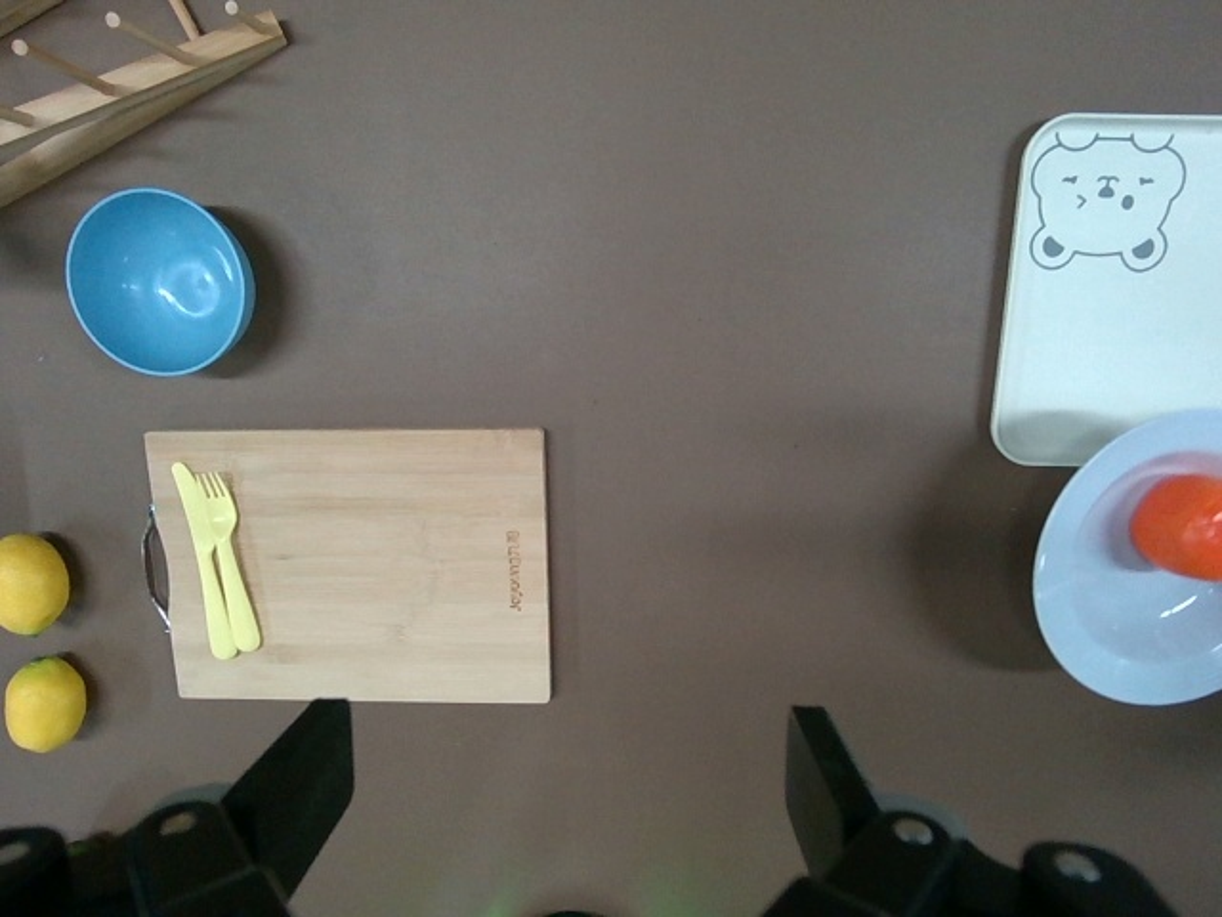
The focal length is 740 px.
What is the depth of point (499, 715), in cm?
65.6
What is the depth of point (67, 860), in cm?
10.6
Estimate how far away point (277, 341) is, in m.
0.601
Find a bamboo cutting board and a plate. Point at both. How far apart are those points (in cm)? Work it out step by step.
Bamboo cutting board: at (392, 545), depth ≈ 61.8 cm
Plate: at (1131, 629), depth ≈ 61.3 cm
Gap across the image ≈ 62.1 cm
Depth gap = 61.8 - 61.3 = 0.5 cm
Distance = √(gap across the image² + depth gap²) = √(62.1² + 0.5²) = 62.1 cm
